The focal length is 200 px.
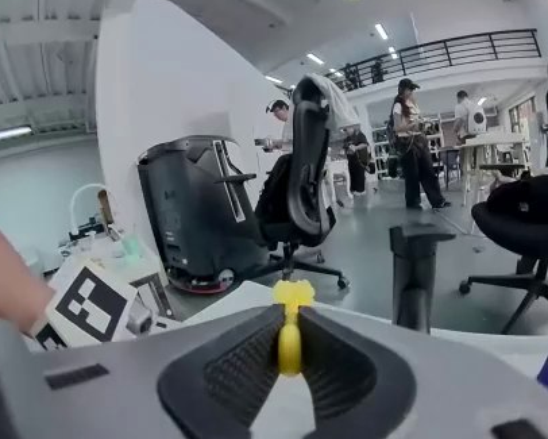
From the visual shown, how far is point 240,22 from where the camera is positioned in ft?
14.439

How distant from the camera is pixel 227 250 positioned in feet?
4.556

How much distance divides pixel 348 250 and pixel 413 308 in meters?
1.580

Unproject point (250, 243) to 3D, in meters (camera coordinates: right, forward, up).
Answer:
(-0.181, 1.537, -0.185)

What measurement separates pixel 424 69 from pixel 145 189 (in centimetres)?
641.8

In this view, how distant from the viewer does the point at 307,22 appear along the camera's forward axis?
13.817 feet

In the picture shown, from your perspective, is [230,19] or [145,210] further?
[230,19]

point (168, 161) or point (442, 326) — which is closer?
point (442, 326)

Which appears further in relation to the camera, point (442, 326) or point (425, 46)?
point (425, 46)

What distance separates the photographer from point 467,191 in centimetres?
196.9

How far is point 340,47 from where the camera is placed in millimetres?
4576

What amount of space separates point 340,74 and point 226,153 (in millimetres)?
5814

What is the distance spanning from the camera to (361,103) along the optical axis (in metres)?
4.893

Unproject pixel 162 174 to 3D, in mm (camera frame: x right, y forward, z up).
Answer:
(-753, 1262, 288)

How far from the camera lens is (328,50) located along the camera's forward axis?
4.756m

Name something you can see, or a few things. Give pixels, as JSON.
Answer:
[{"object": "brush", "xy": [289, 338]}]

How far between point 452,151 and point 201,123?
4.949 metres

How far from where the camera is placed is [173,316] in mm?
749
